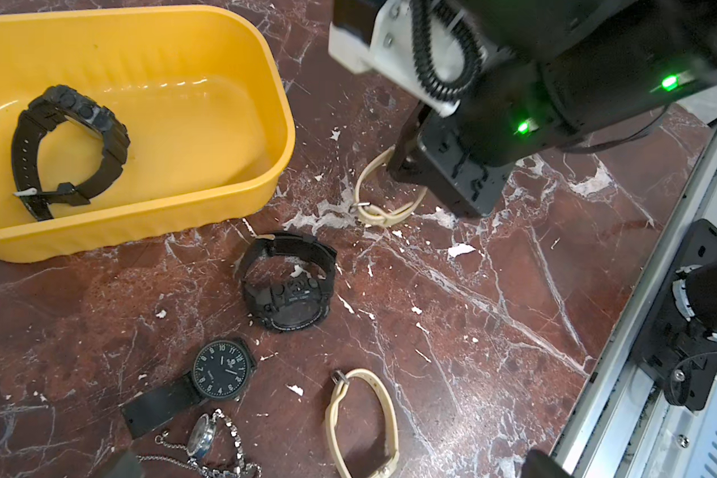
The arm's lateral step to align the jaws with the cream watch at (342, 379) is 0.006 meters right.
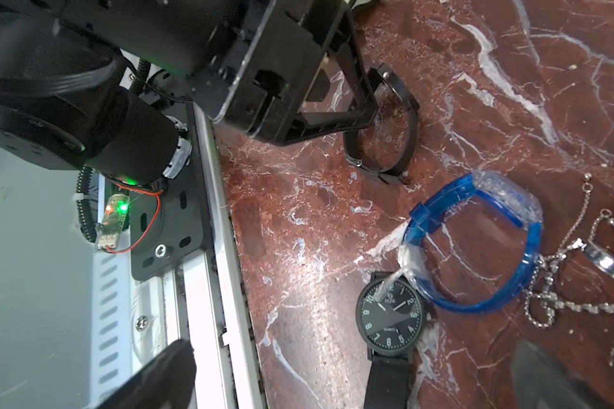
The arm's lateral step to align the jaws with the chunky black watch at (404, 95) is 0.035 meters right.
